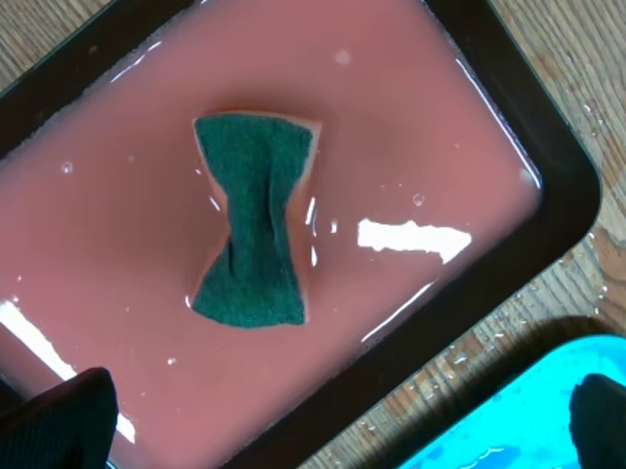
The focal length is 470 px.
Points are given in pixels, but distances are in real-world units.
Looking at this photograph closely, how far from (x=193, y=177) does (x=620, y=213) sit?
0.22 metres

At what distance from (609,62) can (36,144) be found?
27.0 centimetres

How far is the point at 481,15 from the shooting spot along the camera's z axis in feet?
0.59

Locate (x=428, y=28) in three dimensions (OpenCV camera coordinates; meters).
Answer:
(0.052, -0.093, 0.208)

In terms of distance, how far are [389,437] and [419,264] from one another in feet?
0.33

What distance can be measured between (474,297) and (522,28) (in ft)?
0.43

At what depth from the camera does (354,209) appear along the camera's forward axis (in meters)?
0.22

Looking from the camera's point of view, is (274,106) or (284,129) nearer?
(284,129)

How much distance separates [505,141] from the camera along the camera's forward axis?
0.718 feet

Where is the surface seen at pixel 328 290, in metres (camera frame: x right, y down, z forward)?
(0.008, 0.027, 0.229)

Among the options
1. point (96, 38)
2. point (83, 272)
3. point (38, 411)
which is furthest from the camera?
point (83, 272)

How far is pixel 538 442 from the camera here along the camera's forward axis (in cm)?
25.6

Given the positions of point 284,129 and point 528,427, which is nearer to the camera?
point 284,129

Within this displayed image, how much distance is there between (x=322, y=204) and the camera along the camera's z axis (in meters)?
0.22

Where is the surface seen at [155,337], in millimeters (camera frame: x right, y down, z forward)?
(-74, 49, 229)

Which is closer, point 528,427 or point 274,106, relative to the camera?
point 274,106

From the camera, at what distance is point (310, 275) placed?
0.23m

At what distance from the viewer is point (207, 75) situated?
0.679ft

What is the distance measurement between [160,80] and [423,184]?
0.416 feet

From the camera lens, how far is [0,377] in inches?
8.85

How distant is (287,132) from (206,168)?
0.05 metres

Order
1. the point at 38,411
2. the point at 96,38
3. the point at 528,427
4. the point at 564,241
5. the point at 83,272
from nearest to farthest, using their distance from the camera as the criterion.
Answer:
the point at 38,411
the point at 96,38
the point at 564,241
the point at 83,272
the point at 528,427

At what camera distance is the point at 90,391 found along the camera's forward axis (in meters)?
0.09
